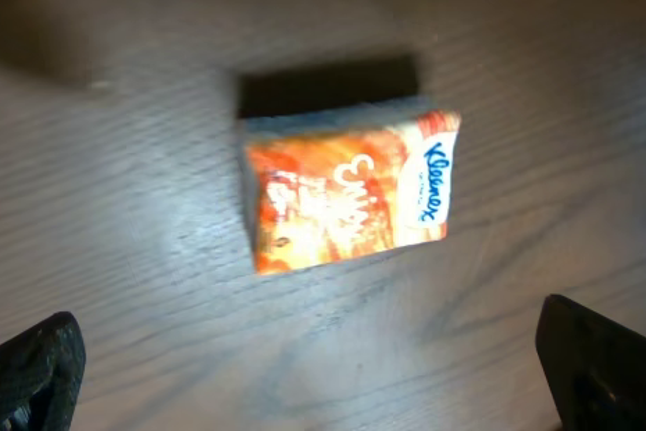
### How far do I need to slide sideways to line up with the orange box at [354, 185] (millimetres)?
right 18 millimetres

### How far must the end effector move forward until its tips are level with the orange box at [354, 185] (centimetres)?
6.1 centimetres

